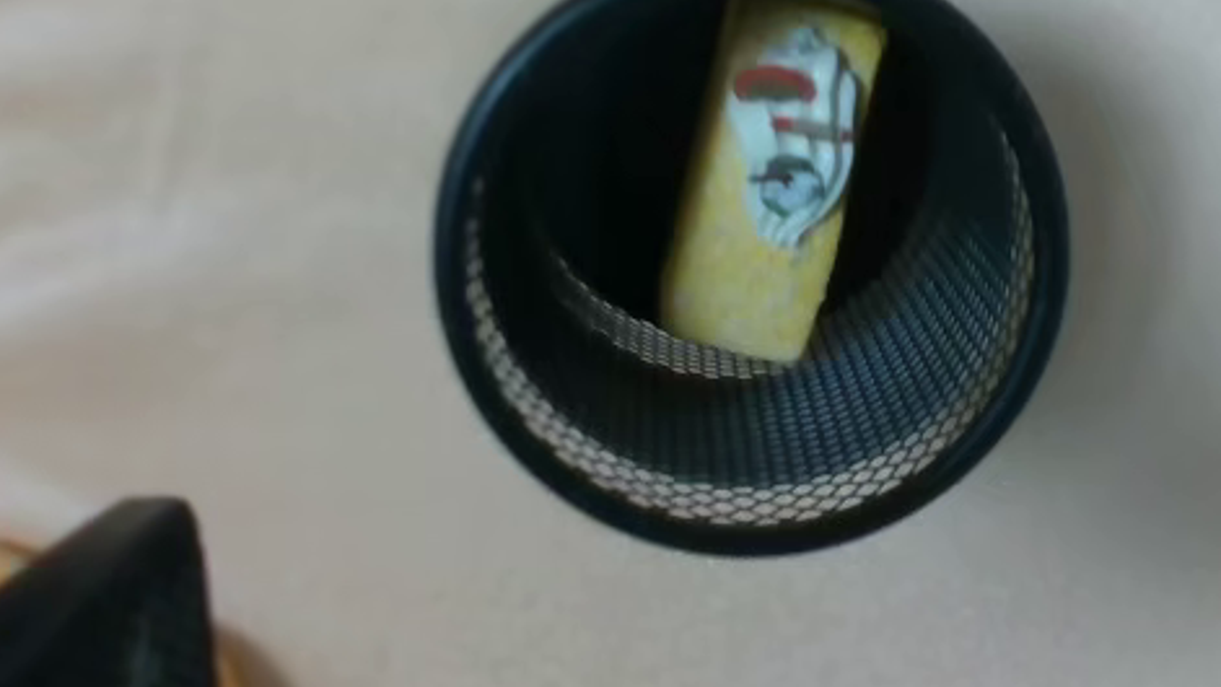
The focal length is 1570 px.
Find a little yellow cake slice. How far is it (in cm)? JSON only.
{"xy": [760, 221], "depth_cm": 26.6}
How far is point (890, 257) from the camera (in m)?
0.313
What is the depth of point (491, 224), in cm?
23.5
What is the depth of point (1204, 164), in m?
0.319
